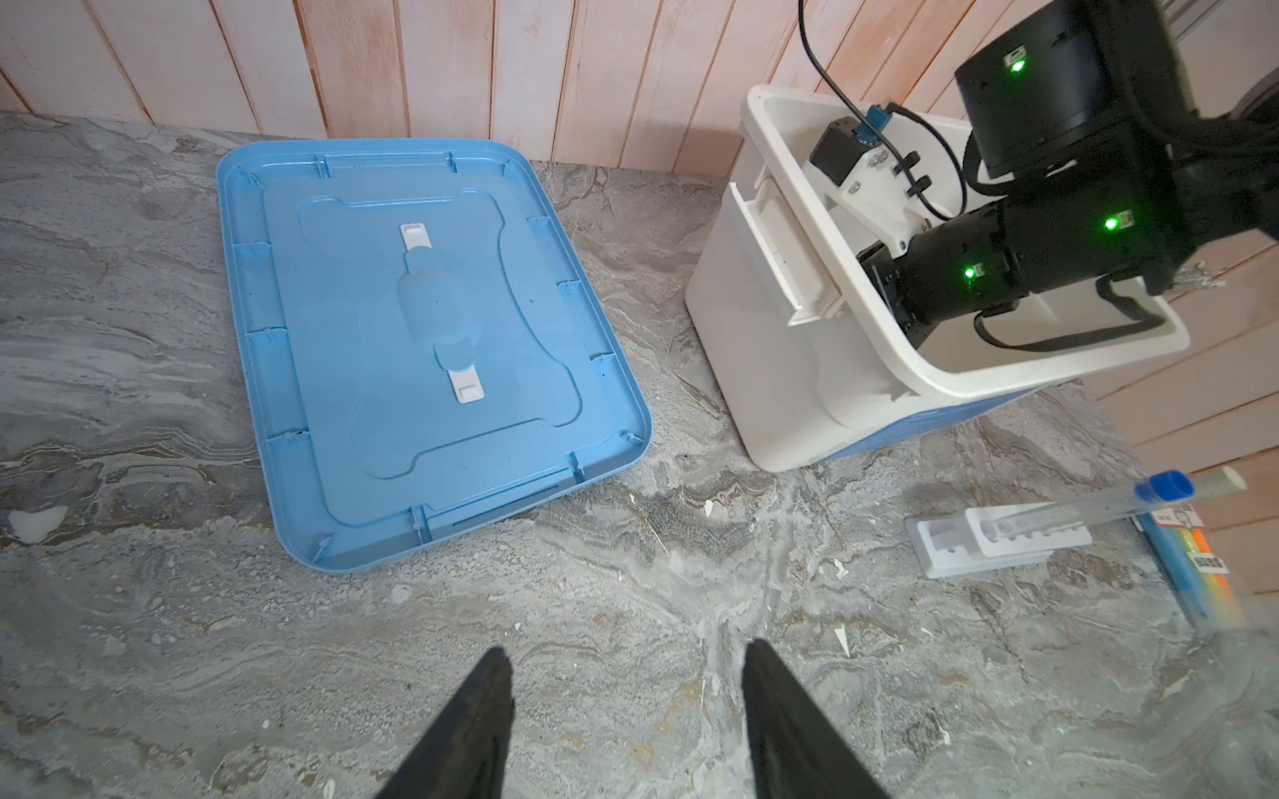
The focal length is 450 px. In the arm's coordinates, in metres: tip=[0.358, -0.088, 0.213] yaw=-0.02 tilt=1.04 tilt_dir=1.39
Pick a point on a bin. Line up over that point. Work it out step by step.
Bin: pixel (828, 384)
Where the gripper would land: (528, 695)
Error right in the image ≈ 0.154 m
Error up in the image ≈ 0.150 m
Image right, in the arm's axes = (cos(yaw), sin(yaw)) = (cos(-0.02), sin(-0.02)) = (1.000, -0.020)
Image up, in the arm's axes = (-sin(yaw), cos(yaw)) = (0.020, 1.000)
Move = error right * image right + error up * image up = 0.154 * (1.000, -0.020) + 0.150 * (0.020, 1.000) = (0.157, 0.147) m
Target = tip + move = (0.358, -0.088) + (0.157, 0.147) = (0.515, 0.059) m
Distance to move = sqrt(0.157^2 + 0.147^2) = 0.215 m
Already lined up (within 0.02 m)? 0.215 >= 0.02, so no
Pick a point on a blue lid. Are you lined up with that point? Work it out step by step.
Blue lid: pixel (446, 397)
Where the gripper would land: (528, 695)
Error right in the image ≈ -0.077 m
Error up in the image ≈ 0.169 m
Image right, in the arm's axes = (cos(yaw), sin(yaw)) = (cos(-0.02), sin(-0.02)) = (1.000, -0.020)
Image up, in the arm's axes = (-sin(yaw), cos(yaw)) = (0.020, 1.000)
Move = error right * image right + error up * image up = -0.077 * (1.000, -0.020) + 0.169 * (0.020, 1.000) = (-0.074, 0.171) m
Target = tip + move = (0.358, -0.088) + (-0.074, 0.171) = (0.284, 0.083) m
Distance to move = sqrt((-0.074)^2 + 0.171^2) = 0.186 m
Lined up (within 0.02 m)? 0.186 >= 0.02, so no
